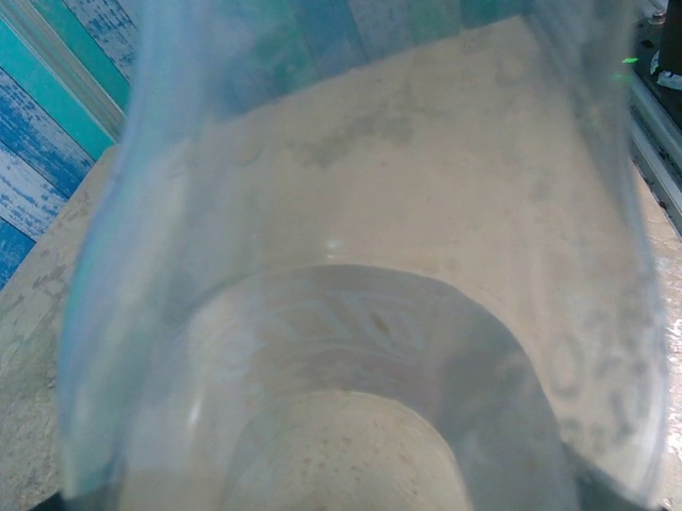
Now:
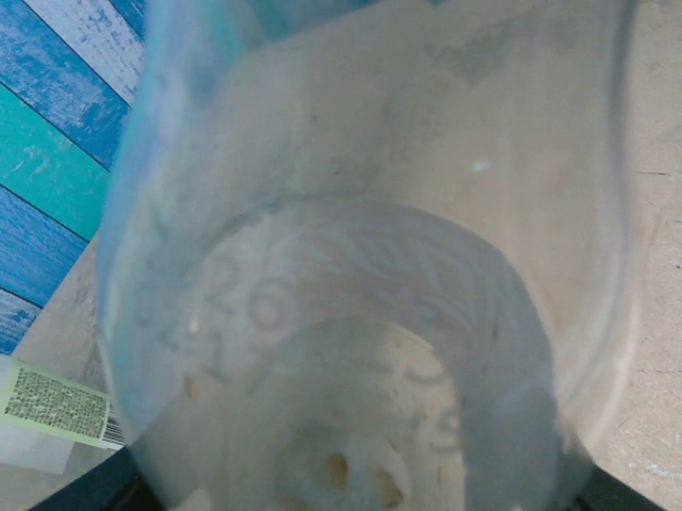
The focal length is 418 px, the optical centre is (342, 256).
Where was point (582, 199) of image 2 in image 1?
[406, 263]
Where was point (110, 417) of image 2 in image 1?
out of view
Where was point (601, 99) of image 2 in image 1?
[415, 182]
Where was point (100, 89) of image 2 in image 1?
out of view
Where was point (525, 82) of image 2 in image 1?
[361, 172]
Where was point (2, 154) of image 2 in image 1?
out of view
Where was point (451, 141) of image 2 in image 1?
[307, 224]
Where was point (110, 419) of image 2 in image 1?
out of view
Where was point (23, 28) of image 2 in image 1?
out of view
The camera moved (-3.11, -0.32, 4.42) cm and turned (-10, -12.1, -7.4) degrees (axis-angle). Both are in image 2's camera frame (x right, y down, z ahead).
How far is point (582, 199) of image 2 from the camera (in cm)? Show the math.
In image 1: (406, 263)
Lens distortion: small
Corrected for the turn = (406, 263) rotated by (10, 12.1, 7.4) degrees = (505, 203)
Shift in x = 505 − 582 = -77 px
Pixels from centre = 505 − 342 = 163 px
Depth = (focal length × move right − pixels from centre × move ahead) / shift = (418 × (-3.11) − 163 × 4.42) / (-77) = (-1299.98 − 720.46) / (-77) = -2020.44 / (-77) = 26.2 cm
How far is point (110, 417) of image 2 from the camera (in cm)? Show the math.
In image 1: out of view, so can't triangulate
Estimated depth ≈ 24.7 cm
